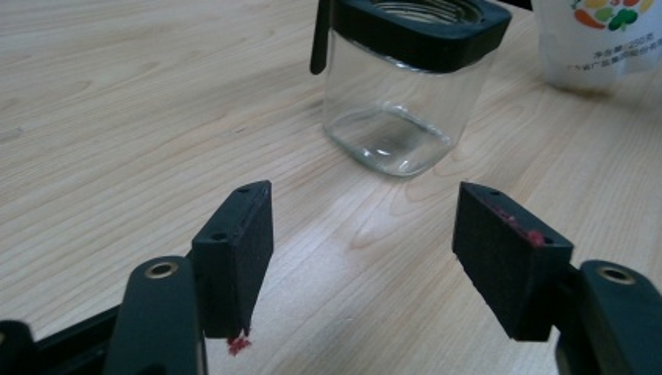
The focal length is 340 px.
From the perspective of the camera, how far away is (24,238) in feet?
0.478

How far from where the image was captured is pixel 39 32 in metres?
0.285

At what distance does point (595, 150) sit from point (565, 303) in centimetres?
22.1

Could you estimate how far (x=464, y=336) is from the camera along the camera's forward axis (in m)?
0.133

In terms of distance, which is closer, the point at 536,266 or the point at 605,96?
the point at 536,266

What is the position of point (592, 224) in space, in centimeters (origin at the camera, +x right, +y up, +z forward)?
(14.2, -2.0, 18.2)

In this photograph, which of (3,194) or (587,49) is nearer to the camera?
(3,194)

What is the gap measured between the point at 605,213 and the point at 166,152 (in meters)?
0.251

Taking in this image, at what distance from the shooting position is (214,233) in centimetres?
7.1

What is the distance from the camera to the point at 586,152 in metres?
0.231

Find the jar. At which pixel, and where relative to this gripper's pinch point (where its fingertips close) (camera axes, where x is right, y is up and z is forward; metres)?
(402, 94), offset (0.024, 0.052, 0.048)

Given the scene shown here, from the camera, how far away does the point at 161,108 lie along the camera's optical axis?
223 millimetres

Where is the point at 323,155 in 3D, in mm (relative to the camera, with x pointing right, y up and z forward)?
(-4, 19, 204)

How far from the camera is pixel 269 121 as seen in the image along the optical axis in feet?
0.735

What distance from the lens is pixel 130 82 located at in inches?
9.54

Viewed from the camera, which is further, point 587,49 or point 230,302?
point 587,49

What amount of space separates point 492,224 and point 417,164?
10.8 cm

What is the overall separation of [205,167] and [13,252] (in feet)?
0.286
